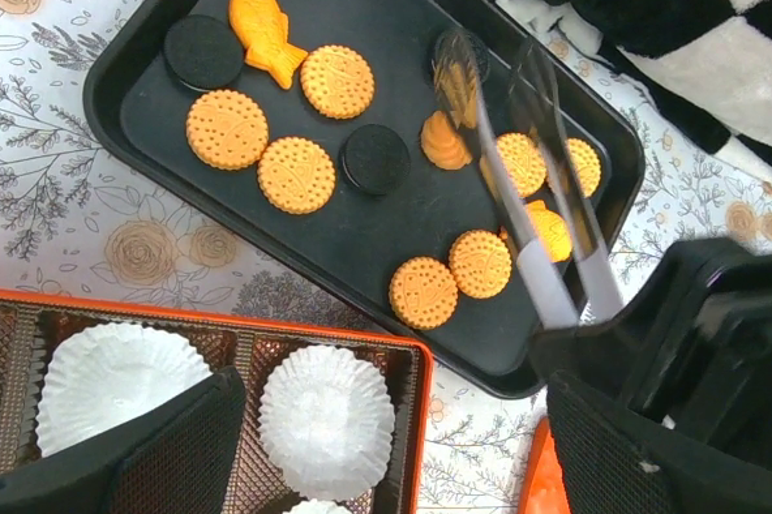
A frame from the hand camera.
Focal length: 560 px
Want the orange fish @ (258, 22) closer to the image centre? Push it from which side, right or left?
Left
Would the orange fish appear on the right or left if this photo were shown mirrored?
Right
